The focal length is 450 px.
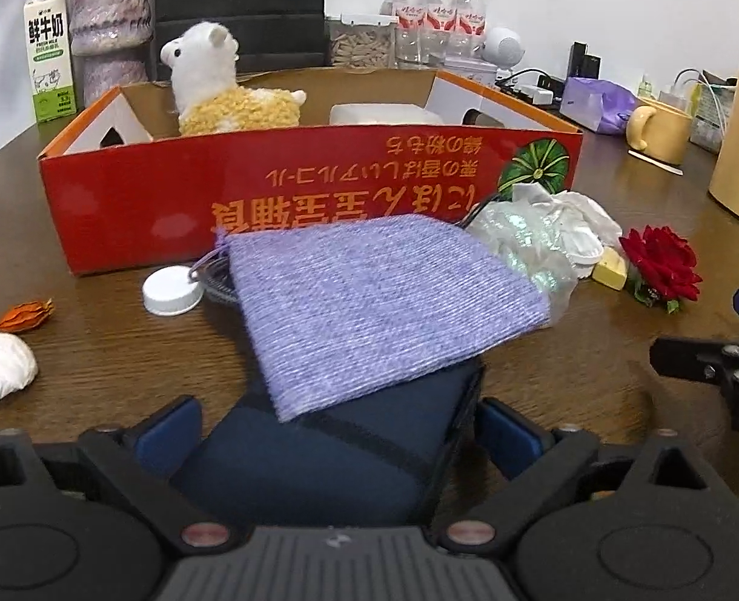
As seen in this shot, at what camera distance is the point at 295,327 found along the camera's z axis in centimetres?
14.5

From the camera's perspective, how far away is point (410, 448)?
11.6 centimetres

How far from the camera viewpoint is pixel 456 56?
693 mm

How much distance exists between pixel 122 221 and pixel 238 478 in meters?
0.16

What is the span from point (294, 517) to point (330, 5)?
31.44 inches

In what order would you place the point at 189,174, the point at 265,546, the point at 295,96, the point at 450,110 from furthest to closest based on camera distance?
the point at 450,110
the point at 295,96
the point at 189,174
the point at 265,546

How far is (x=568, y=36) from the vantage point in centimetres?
78.8

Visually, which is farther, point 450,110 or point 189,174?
point 450,110

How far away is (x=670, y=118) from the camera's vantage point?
0.50 metres

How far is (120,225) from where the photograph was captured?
207 mm

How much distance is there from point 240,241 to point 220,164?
4.0 centimetres

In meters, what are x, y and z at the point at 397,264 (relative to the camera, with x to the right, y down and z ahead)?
(0.010, -0.014, 0.171)

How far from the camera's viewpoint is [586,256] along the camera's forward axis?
0.25 meters

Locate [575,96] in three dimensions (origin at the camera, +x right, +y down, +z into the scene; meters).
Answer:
(0.340, -0.328, 0.629)

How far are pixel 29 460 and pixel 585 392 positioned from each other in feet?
0.65

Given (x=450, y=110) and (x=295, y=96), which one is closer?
(x=295, y=96)

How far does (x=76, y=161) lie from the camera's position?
177 mm

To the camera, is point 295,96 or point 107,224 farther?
point 295,96

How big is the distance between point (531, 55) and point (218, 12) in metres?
0.62

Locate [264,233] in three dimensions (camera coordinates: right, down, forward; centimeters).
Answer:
(-5.1, -3.3, 21.4)

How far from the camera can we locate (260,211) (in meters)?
0.23

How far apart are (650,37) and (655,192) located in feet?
2.48

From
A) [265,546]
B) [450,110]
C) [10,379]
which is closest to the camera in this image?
[265,546]
